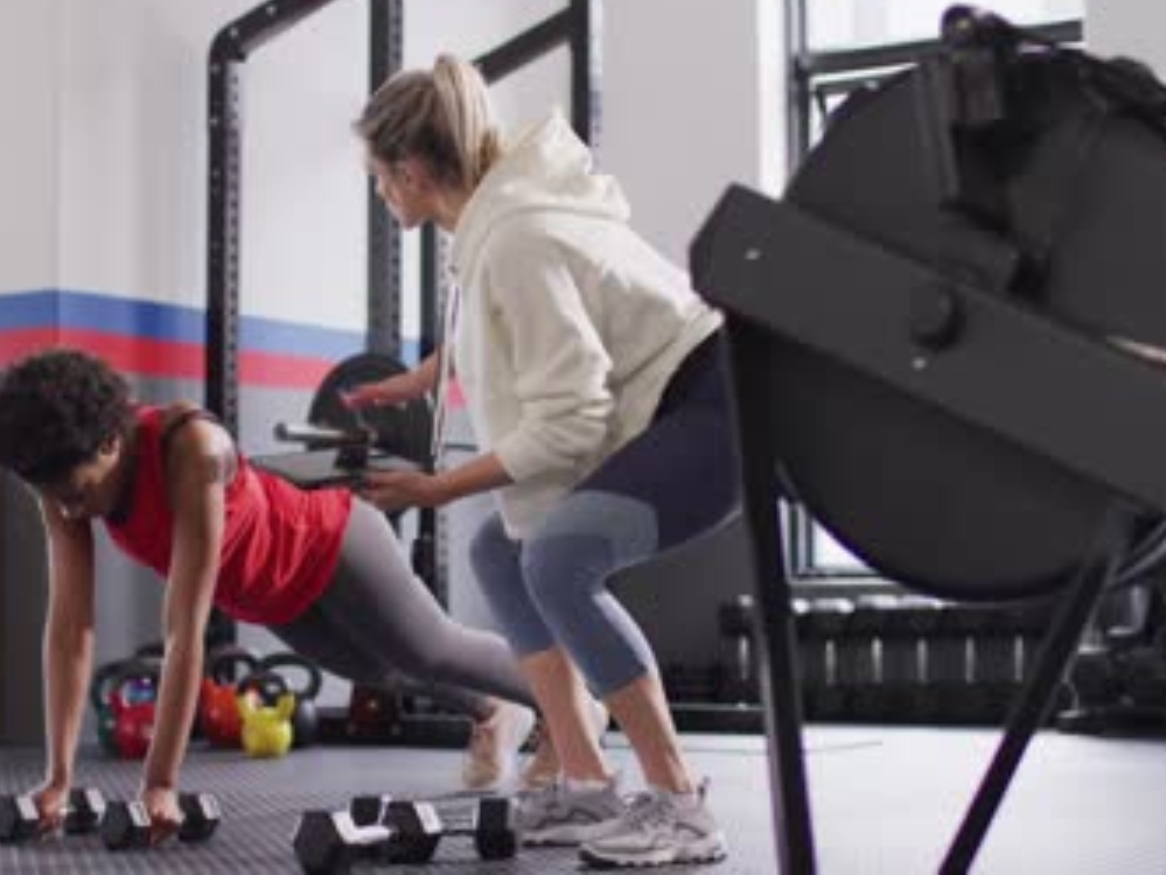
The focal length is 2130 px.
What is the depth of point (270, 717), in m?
5.22
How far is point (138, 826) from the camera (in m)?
3.09
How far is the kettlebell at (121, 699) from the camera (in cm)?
525.8
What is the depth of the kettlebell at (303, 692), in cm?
550.8
